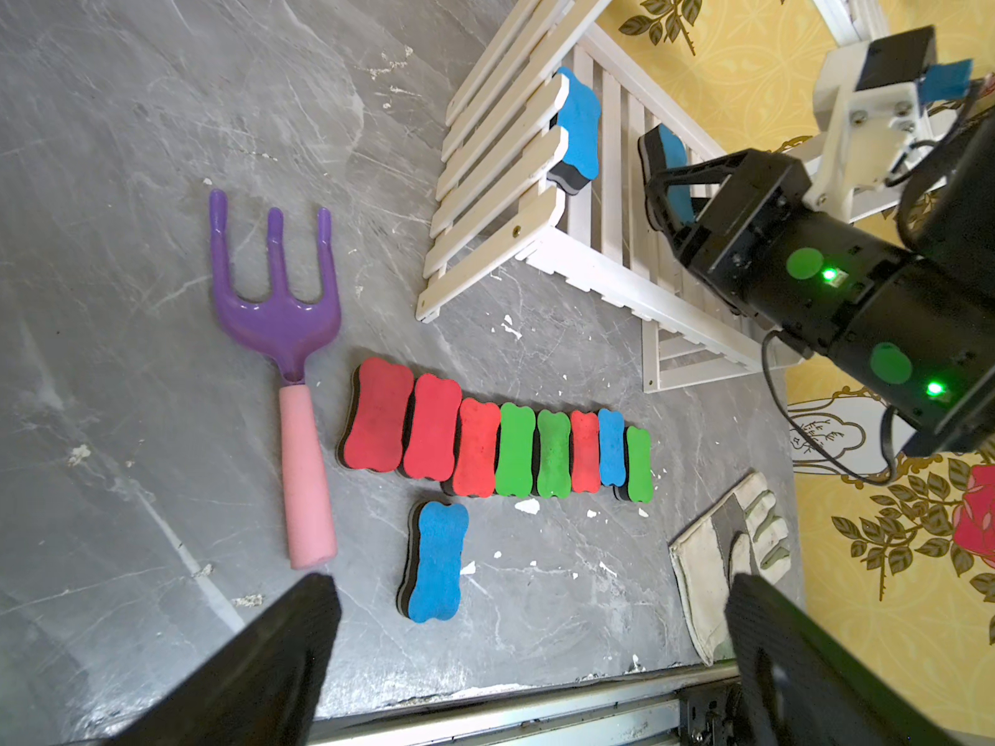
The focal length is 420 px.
**Question:** Is the lone blue eraser near column 437, row 560 left or right of the robot hand?
A) left
B) right
**Answer:** A

**Question:** What's the straight-line gap from fingertip to the purple garden fork near column 279, row 303?
A) 2.5 centimetres
B) 25.4 centimetres
C) 11.7 centimetres
D) 5.4 centimetres
**Answer:** B

**Question:** How far in the gripper's pointing direction does the lone blue eraser near column 437, row 560 lie beyond the fingertips?
A) 9.5 centimetres
B) 13.8 centimetres
**Answer:** B

